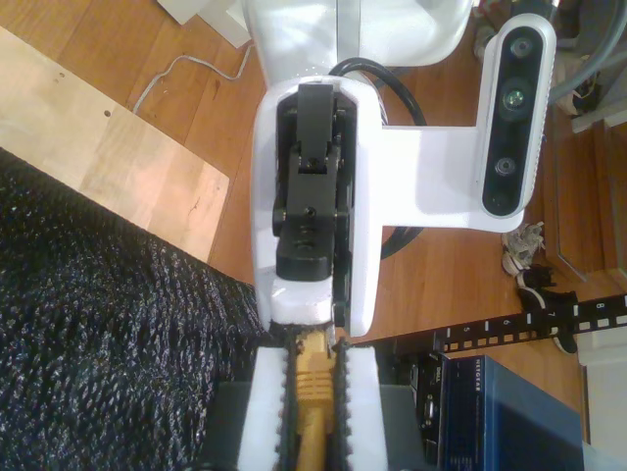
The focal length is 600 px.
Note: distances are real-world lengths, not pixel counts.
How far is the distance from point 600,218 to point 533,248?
21.36 inches

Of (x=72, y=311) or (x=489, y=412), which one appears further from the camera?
(x=489, y=412)

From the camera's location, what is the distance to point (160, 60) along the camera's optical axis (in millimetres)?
1801

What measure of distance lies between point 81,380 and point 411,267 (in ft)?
6.45

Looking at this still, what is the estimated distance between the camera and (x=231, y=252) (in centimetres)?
181.1

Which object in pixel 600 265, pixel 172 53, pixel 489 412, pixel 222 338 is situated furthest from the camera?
pixel 600 265

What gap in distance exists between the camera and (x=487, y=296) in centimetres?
277.1

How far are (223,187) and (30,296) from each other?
0.35 m

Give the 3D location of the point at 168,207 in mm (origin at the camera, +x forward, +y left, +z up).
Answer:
(739, 188, 32)

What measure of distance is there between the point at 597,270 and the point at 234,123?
222.9cm

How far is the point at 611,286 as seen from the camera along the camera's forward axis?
10.205 feet

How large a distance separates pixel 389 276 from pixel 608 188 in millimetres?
1772

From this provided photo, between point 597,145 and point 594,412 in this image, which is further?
point 597,145

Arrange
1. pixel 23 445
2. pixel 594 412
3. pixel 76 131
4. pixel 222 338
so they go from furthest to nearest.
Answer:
pixel 594 412 > pixel 76 131 > pixel 222 338 > pixel 23 445

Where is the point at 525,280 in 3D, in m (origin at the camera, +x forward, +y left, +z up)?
(3.001, -1.025, -0.234)

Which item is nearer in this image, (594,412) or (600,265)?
(594,412)

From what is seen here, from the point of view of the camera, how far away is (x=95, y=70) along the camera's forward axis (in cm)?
163.8

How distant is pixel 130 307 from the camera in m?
0.56

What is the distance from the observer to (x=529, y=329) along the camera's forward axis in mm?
574

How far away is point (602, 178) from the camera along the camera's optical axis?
3439 mm

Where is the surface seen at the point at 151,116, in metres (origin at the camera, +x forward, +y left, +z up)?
(1.723, 0.486, 0.336)

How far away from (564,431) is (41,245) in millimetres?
570

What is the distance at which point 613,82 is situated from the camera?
12.101 feet
